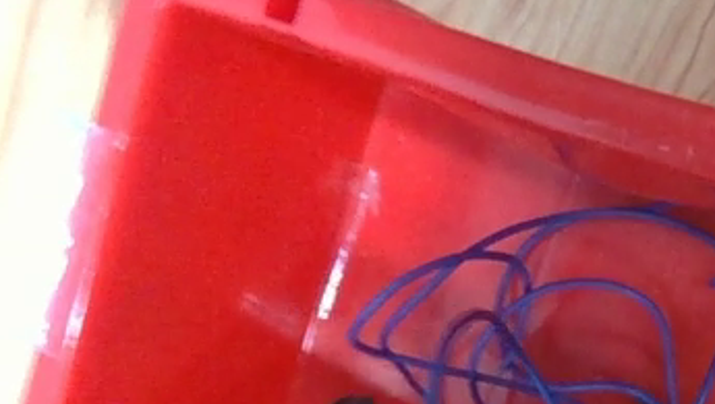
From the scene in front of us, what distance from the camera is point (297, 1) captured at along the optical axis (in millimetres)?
161

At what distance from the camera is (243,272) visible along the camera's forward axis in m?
0.212

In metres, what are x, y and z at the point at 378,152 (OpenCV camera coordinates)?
(0.006, -0.012, 0.234)

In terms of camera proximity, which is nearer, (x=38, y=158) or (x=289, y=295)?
(x=289, y=295)

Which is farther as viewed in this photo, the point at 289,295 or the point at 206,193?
the point at 289,295

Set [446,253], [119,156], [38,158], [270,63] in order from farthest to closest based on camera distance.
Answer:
[38,158] > [446,253] > [270,63] > [119,156]

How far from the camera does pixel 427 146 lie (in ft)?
0.745

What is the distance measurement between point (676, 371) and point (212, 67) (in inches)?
4.59

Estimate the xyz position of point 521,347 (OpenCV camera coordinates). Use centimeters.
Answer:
(3.9, 3.5, 21.0)

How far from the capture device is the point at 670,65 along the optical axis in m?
0.197

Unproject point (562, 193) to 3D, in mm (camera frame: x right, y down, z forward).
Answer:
(48, -2, 208)

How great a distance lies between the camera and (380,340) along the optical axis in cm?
23.1

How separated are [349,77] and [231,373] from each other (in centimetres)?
7.6

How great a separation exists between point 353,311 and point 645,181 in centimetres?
8.5

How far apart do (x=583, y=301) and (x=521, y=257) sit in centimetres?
1.9

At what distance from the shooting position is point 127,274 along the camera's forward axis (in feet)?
0.609

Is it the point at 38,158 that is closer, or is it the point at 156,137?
the point at 156,137

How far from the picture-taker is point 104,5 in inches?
11.46

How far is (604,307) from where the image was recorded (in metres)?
0.201

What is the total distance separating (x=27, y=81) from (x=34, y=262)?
56mm

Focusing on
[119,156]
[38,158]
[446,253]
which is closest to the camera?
[119,156]

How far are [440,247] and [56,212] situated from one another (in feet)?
0.443

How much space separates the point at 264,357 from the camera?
229 millimetres
